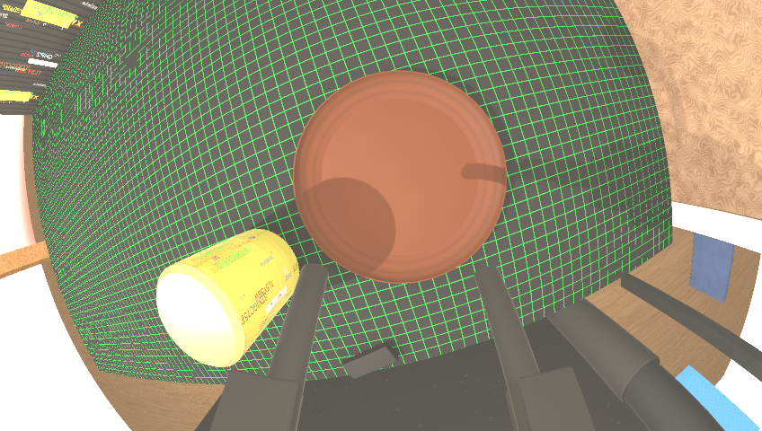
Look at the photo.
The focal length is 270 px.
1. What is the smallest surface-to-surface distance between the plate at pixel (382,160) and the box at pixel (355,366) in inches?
Approximately 3 inches.
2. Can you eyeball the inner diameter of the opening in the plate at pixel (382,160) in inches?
Approximately 7 inches.
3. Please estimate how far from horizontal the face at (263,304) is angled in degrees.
Approximately 90°.
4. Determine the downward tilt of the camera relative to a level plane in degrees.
Approximately 80°.
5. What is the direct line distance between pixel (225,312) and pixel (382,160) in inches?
Approximately 6 inches.
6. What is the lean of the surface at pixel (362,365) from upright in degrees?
Approximately 90°.
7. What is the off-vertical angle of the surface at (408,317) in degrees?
Approximately 90°.
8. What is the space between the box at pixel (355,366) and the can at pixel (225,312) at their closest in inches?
Approximately 3 inches.
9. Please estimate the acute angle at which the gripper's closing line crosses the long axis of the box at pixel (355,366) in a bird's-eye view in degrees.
Approximately 34°.
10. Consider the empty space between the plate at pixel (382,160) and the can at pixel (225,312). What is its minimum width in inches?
Approximately 1 inch.
